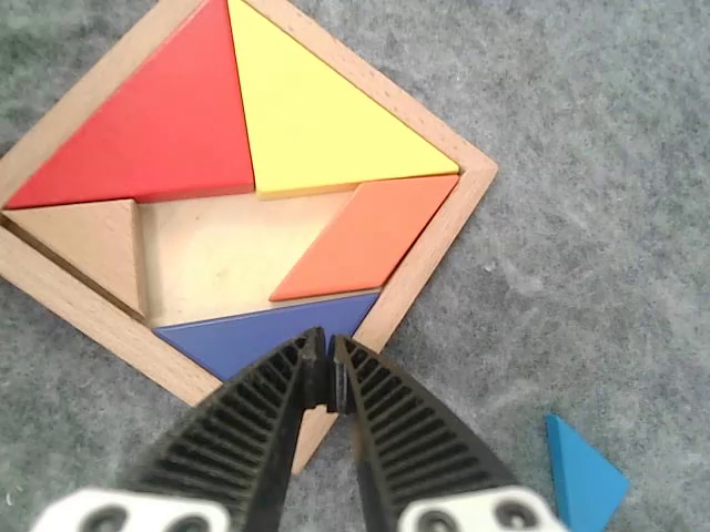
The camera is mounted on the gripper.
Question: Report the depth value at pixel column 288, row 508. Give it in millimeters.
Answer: 152 mm

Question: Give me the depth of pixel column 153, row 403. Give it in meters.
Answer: 0.148 m

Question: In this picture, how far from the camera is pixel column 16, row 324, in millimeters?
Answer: 144 mm

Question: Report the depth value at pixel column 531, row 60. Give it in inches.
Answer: 7.8 in

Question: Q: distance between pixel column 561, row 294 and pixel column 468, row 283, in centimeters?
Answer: 3.7 cm

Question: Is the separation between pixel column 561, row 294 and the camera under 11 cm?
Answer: no

